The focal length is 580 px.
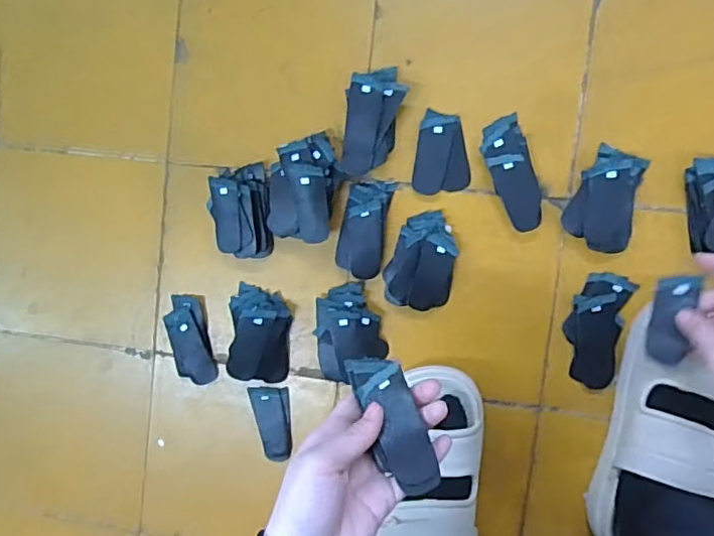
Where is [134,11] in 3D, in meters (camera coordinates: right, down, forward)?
(-0.223, -0.256, 0.576)

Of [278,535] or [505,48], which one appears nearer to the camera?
[278,535]

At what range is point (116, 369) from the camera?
60.3 cm

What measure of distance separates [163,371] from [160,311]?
0.06 meters

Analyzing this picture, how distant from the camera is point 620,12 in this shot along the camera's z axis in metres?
0.52

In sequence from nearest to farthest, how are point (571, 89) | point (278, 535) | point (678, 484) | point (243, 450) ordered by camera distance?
1. point (278, 535)
2. point (678, 484)
3. point (571, 89)
4. point (243, 450)

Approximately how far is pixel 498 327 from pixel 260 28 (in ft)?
1.22

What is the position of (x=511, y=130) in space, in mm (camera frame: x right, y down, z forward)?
(141, -126, 530)

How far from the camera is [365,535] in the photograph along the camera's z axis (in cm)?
34.9

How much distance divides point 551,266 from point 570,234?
35 mm

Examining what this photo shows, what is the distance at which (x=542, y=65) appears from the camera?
0.54m

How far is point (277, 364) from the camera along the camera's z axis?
0.58 metres

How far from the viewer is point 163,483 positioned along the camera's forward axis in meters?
0.61

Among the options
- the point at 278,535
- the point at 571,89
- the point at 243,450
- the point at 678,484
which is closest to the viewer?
the point at 278,535

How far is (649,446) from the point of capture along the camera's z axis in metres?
0.47

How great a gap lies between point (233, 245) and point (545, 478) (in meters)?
0.38

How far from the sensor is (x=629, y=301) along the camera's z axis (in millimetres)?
537

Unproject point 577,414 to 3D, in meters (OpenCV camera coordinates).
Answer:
(0.209, 0.139, 0.550)

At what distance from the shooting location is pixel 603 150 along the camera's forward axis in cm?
52.9

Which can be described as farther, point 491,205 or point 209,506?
point 209,506

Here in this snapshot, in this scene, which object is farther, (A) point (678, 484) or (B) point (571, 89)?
(B) point (571, 89)

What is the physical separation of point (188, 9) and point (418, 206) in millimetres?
298

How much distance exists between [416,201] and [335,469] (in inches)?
11.37
